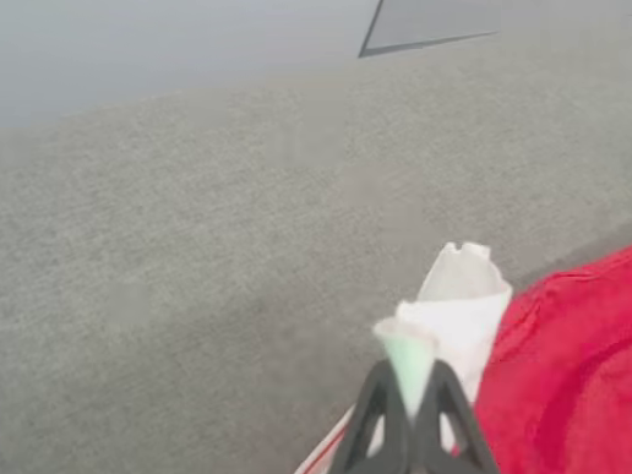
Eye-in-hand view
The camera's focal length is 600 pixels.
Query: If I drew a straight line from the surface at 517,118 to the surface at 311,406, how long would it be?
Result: ~271 mm
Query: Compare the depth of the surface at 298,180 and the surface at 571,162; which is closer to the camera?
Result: the surface at 298,180
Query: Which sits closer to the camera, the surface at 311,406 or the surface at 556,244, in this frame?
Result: Closer: the surface at 311,406
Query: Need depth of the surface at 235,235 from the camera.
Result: Roughly 299 mm.
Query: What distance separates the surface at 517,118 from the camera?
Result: The camera is 420 mm from the surface at 517,118.
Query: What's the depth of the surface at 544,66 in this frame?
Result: Roughly 472 mm from the viewpoint.
